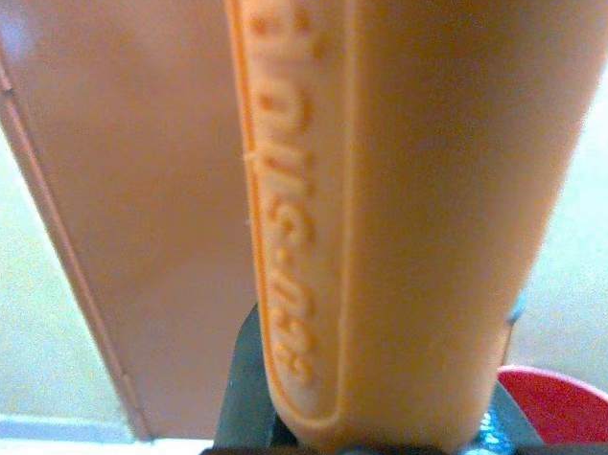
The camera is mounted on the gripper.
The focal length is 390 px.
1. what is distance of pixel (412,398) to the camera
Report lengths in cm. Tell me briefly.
Approximately 6.1 centimeters.
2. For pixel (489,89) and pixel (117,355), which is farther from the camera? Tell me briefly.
Probably pixel (117,355).
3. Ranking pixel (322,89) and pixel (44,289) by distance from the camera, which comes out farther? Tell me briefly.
Pixel (44,289) is more distant.
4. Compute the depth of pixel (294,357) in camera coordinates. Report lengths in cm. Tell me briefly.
Roughly 6.5 centimeters from the viewpoint.
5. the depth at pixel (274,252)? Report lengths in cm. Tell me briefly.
It's 6.1 centimeters away.
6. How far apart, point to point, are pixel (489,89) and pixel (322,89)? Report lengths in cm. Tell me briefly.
Roughly 1.8 centimeters.
